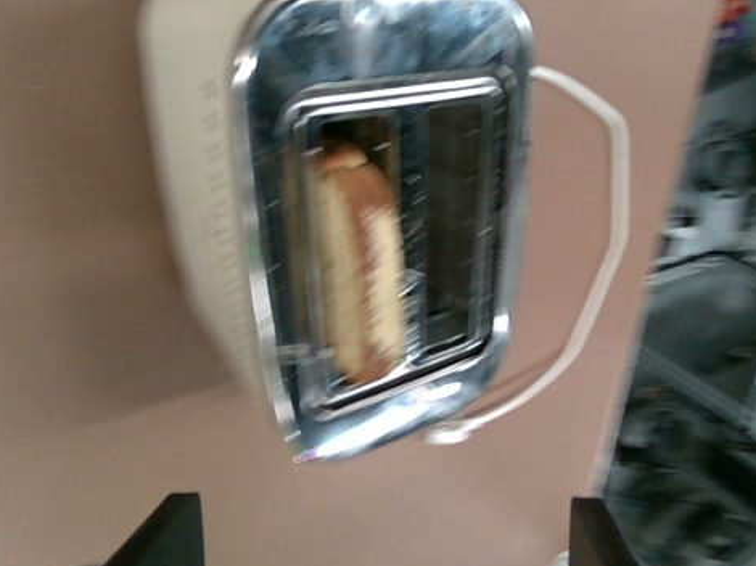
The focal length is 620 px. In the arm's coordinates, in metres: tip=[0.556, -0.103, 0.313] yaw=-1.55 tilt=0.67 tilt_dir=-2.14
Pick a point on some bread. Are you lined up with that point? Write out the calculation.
Bread: pixel (361, 264)
Spot straight below the gripper: (142, 194)
Offset right in the picture ≈ 0.050 m
Offset up in the picture ≈ 0.016 m (measured parallel to the ground, though from here the point appears below the landing spot)
Picture right, in the arm's axes = (cos(yaw), sin(yaw)) = (cos(-1.55), sin(-1.55)) = (0.021, -1.000)
Picture up, in the arm's axes = (-sin(yaw), cos(yaw)) = (1.000, 0.021)
Move = offset right × picture right + offset up × picture up = 0.050 × (0.021, -1.000) + 0.016 × (1.000, 0.021) = (0.017, -0.050) m
Target = tip + move = (0.556, -0.103) + (0.017, -0.050) = (0.573, -0.153) m
Length of the move = √(0.017² + (-0.050)²) = 0.053 m
Lined up (within 0.02 m)? 0.053 ≥ 0.02, so no
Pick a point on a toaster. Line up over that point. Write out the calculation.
Toaster: pixel (372, 193)
Spot straight below the gripper: (142, 194)
Offset right in the picture ≈ 0.059 m
Offset up in the picture ≈ 0.045 m
Picture right, in the arm's axes = (cos(yaw), sin(yaw)) = (cos(-1.55), sin(-1.55)) = (0.021, -1.000)
Picture up, in the arm's axes = (-sin(yaw), cos(yaw)) = (1.000, 0.021)
Move = offset right × picture right + offset up × picture up = 0.059 × (0.021, -1.000) + 0.045 × (1.000, 0.021) = (0.046, -0.058) m
Target = tip + move = (0.556, -0.103) + (0.046, -0.058) = (0.602, -0.161) m
Length of the move = √(0.046² + (-0.058)²) = 0.074 m
Lined up before the move (within 0.02 m)? 0.074 ≥ 0.02, so no
